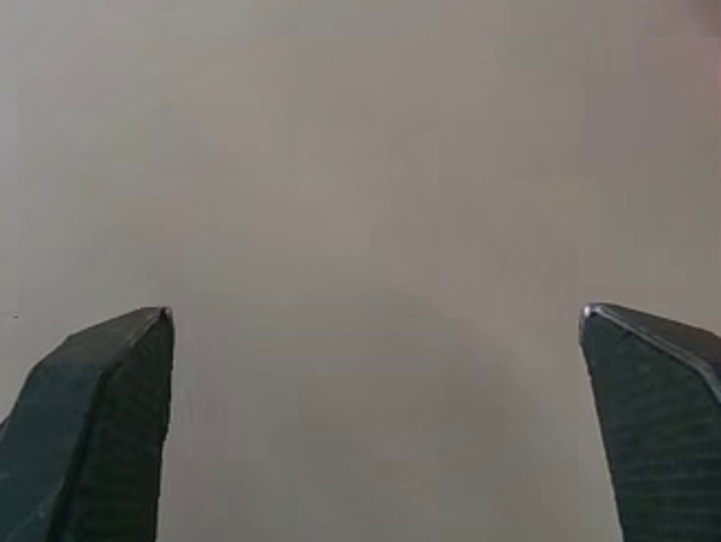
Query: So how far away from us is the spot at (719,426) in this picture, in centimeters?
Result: 7.2
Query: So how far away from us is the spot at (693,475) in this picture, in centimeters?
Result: 7.7
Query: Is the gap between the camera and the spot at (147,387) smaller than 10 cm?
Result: yes
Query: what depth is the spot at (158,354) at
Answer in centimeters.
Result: 8.8
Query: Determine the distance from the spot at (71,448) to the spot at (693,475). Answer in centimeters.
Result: 5.3
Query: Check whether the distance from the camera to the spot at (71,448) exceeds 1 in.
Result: yes
